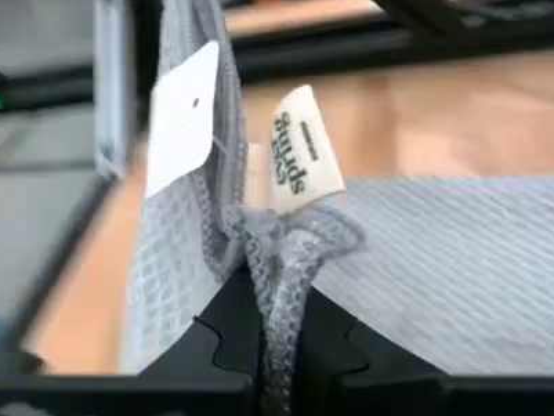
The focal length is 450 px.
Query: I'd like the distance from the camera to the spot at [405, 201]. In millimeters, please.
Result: 232 millimeters
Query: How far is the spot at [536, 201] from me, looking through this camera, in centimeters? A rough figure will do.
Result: 22 centimeters
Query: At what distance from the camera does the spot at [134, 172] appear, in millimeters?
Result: 296 millimeters
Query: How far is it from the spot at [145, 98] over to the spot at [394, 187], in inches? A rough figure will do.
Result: 8 inches
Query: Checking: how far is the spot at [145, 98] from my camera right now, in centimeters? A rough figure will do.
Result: 35 centimeters
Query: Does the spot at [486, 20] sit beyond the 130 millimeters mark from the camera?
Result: Yes
